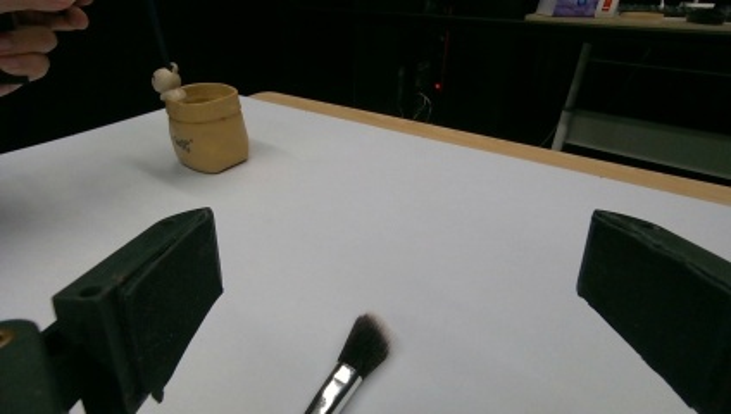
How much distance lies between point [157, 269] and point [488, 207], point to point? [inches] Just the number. 12.1
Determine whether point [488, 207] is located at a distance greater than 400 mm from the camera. No
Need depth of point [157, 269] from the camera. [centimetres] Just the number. 6.5
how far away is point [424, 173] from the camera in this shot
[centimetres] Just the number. 39.3
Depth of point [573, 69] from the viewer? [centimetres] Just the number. 149.3
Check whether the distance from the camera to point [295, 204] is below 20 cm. No
